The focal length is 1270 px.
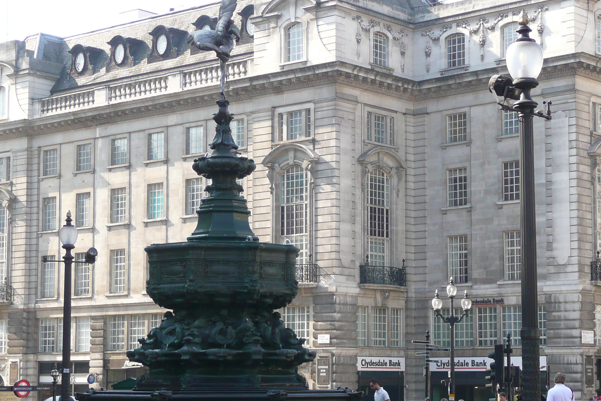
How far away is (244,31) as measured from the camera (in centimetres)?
6356

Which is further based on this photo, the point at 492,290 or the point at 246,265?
the point at 492,290

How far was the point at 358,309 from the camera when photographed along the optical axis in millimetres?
57912

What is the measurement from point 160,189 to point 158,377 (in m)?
45.1

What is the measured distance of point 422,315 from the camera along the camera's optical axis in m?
59.9

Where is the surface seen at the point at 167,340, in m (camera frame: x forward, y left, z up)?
(19.41, 2.02, -2.13)

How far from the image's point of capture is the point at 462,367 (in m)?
57.6

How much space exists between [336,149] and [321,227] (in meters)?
3.58

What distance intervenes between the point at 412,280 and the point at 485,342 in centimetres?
487

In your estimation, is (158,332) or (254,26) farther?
(254,26)

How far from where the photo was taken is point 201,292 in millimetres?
19029

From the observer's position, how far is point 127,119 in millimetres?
65731

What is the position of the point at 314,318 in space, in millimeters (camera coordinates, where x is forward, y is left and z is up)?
(56919, -629, -5264)

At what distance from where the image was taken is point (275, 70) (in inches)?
2333

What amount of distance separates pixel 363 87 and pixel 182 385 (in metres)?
40.3

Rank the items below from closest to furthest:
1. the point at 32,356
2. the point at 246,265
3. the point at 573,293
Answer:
the point at 246,265 < the point at 573,293 < the point at 32,356

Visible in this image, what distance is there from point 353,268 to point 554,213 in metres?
9.31

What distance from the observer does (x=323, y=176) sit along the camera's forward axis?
5701 cm

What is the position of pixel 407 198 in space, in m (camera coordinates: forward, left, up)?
(60.37, -5.10, 0.08)

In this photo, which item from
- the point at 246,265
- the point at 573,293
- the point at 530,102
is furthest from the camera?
the point at 573,293

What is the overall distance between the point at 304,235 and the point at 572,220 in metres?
12.0

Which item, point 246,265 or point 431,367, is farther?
point 431,367

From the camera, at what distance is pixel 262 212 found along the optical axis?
5939 cm
